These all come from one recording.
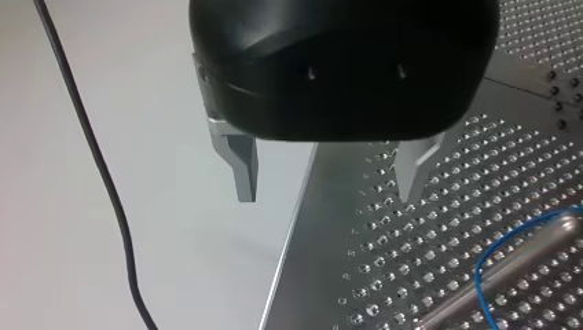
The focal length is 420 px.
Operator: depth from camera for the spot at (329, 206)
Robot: 35.3cm
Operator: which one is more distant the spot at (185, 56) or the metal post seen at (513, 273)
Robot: The spot at (185, 56)
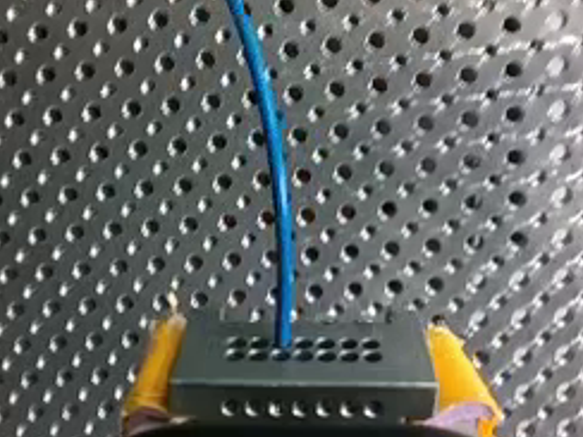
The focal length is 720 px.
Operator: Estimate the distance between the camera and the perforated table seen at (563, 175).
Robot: 33.7cm
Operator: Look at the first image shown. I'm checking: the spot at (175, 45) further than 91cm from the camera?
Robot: No
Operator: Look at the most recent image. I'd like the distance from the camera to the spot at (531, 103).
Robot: 33.3cm
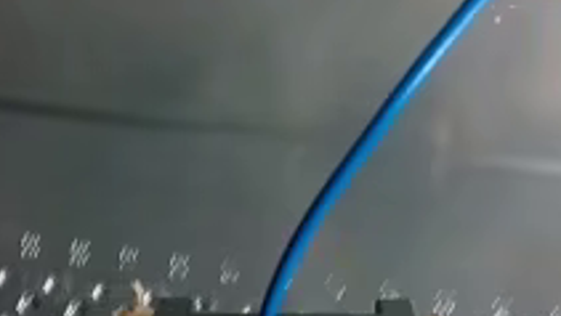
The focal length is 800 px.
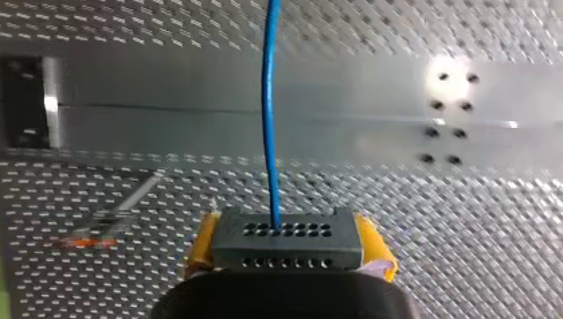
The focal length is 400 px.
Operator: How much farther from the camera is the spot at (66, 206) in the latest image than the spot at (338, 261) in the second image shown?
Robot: 11.6cm
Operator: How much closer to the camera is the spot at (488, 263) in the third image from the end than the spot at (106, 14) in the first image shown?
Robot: 9.7cm
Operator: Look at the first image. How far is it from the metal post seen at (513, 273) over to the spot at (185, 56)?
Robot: 35.6cm
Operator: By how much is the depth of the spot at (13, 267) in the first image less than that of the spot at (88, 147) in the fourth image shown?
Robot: 17.3cm
